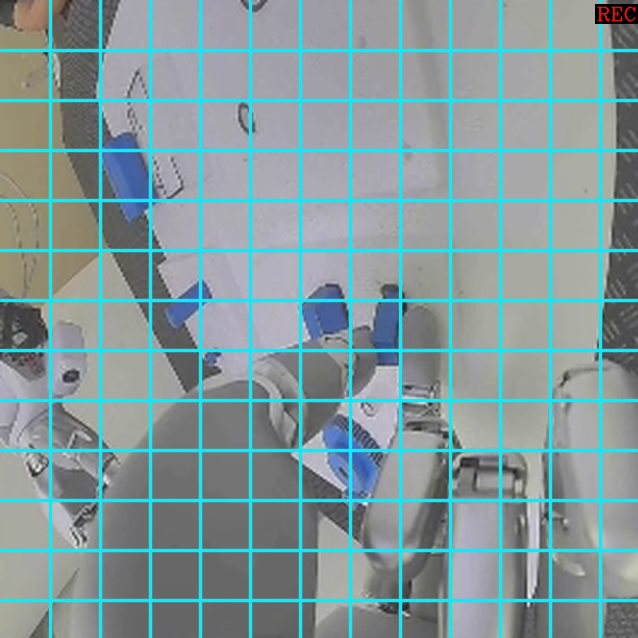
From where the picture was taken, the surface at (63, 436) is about 0.229 m away.
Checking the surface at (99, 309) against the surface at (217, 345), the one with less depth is the surface at (217, 345).
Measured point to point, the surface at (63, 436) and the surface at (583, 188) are 0.349 m apart.
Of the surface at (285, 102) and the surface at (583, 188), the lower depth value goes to the surface at (583, 188).
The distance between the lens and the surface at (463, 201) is 0.101 m.
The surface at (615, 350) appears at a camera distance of 0.082 m.
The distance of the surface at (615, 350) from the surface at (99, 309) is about 1.534 m.
